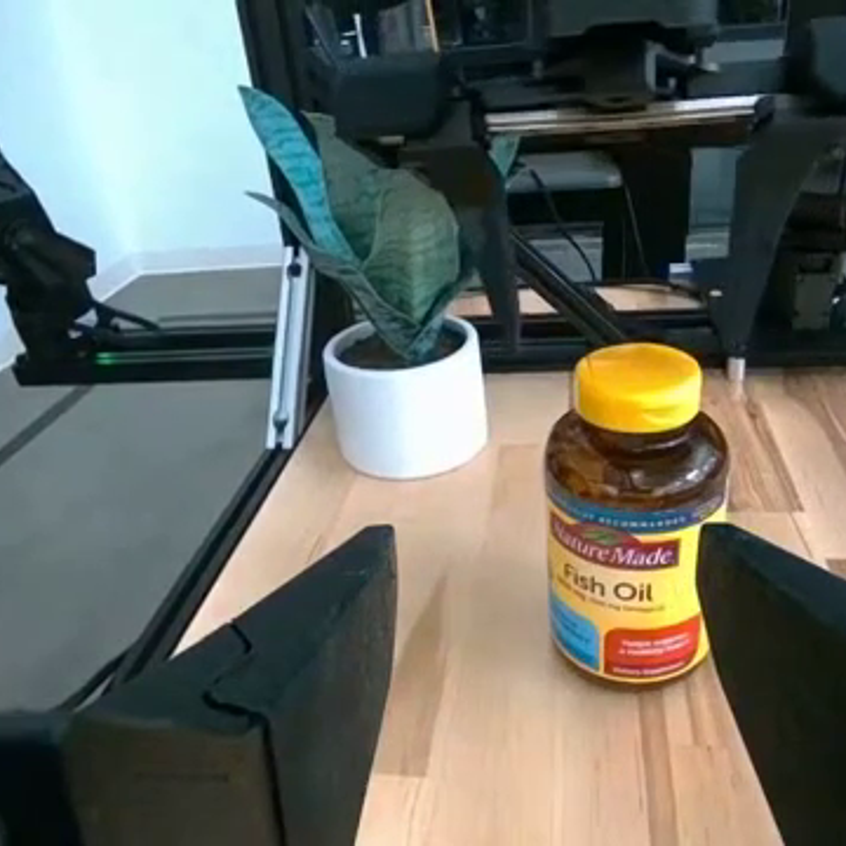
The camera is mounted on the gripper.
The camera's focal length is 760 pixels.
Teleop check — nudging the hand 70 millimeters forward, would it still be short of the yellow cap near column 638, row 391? yep
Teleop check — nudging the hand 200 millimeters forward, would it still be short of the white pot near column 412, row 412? yep
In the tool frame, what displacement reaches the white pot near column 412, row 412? 0.055 meters to the left, 0.094 meters down and 0.325 meters forward
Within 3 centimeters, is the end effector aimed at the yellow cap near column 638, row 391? nope
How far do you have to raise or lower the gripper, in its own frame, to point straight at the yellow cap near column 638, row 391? 0.023 meters down
